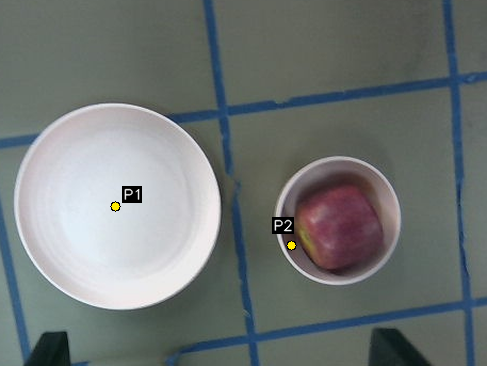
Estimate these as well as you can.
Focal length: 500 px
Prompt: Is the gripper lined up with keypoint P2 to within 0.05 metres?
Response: No.

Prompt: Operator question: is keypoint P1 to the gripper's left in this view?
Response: Yes.

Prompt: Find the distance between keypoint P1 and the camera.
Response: About 0.499 metres.

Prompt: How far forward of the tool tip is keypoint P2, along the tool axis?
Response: About 0.324 metres.

